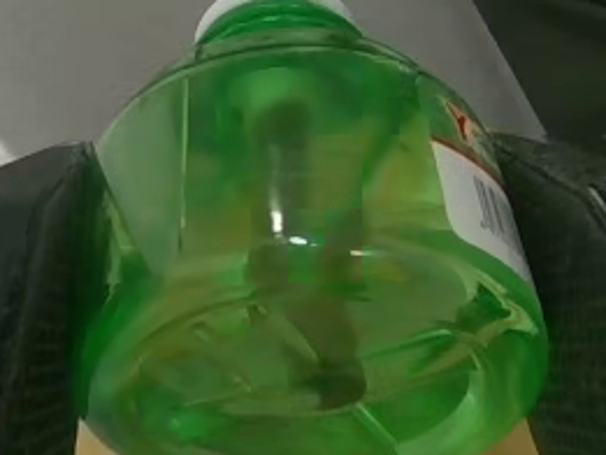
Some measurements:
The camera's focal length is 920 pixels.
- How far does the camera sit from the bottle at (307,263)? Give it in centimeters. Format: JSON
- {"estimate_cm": 7.3}
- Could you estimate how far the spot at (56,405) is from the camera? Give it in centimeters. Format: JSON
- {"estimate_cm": 7.6}
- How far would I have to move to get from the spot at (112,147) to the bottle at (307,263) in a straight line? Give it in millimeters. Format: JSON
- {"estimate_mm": 27}
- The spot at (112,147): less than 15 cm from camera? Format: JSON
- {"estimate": true}
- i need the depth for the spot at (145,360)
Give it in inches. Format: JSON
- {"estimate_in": 3.1}
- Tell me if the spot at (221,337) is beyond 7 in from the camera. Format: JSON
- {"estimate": false}
